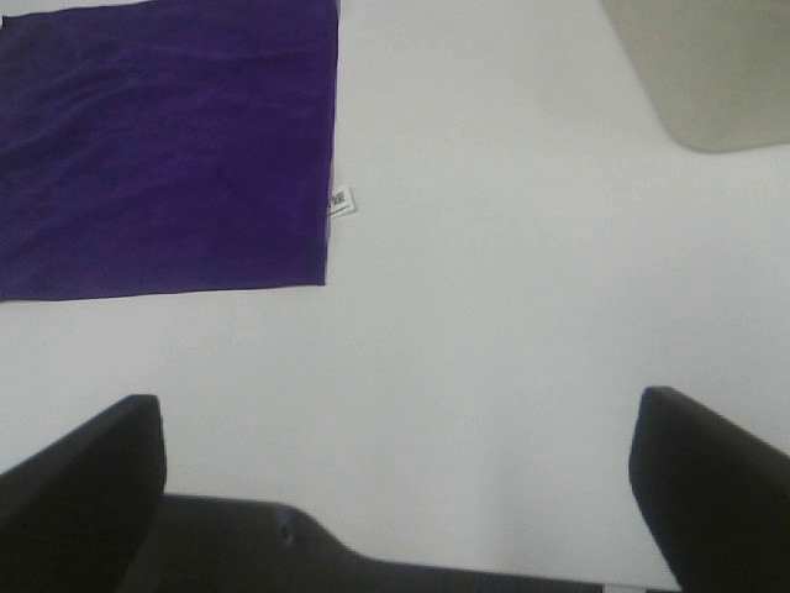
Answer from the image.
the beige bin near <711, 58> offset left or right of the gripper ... 19.7 cm to the right
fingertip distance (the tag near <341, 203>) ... 33.6 cm
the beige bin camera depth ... 37.7 cm
